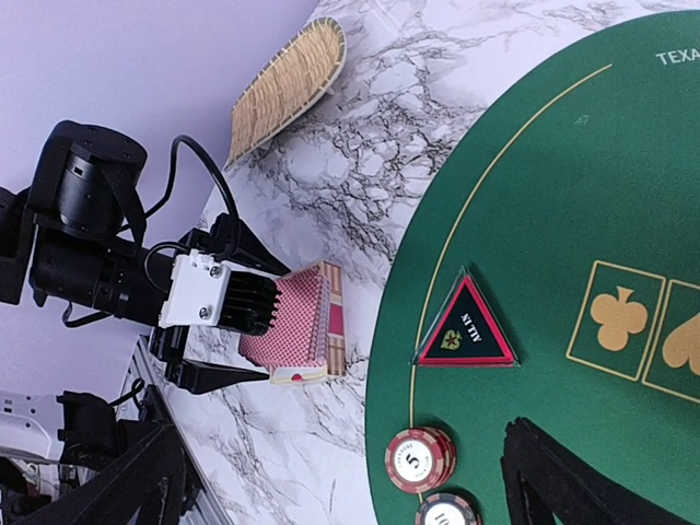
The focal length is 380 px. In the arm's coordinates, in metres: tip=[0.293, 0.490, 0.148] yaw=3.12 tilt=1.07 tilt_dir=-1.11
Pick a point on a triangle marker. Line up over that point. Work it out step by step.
Triangle marker: pixel (465, 326)
Where the gripper would land: (498, 426)
Offset right in the image ≈ -0.012 m
Offset up in the image ≈ 0.061 m
Image right, in the arm's axes = (cos(yaw), sin(yaw)) = (cos(3.12), sin(3.12)) = (-1.000, 0.022)
Image up, in the arm's axes = (-sin(yaw), cos(yaw)) = (-0.022, -1.000)
Move = offset right × image right + offset up × image up = -0.012 × (-1.000, 0.022) + 0.061 × (-0.022, -1.000) = (0.011, -0.061) m
New position = tip + move = (0.293, 0.490) + (0.011, -0.061) = (0.304, 0.429) m
Length of the move = √(0.011² + (-0.061)²) = 0.062 m
Lined up to begin with (within 0.02 m)? 0.062 ≥ 0.02, so no
